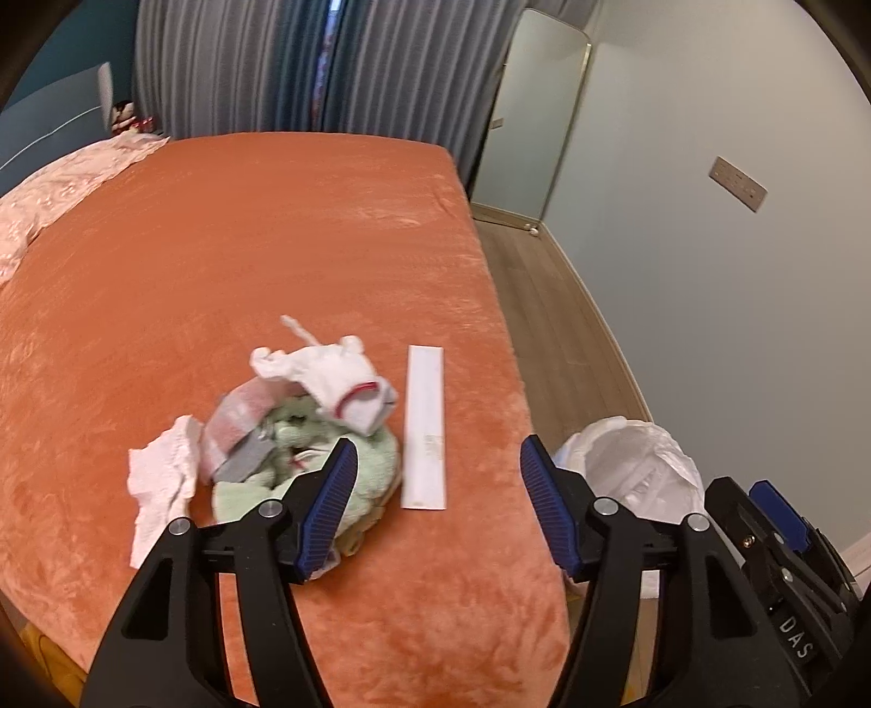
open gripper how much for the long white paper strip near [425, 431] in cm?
The long white paper strip near [425, 431]: about 4.5 centimeters.
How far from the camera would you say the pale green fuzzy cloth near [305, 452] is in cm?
It's roughly 30.1 centimeters from the lens.
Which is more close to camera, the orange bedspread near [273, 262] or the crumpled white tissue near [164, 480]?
That's the crumpled white tissue.
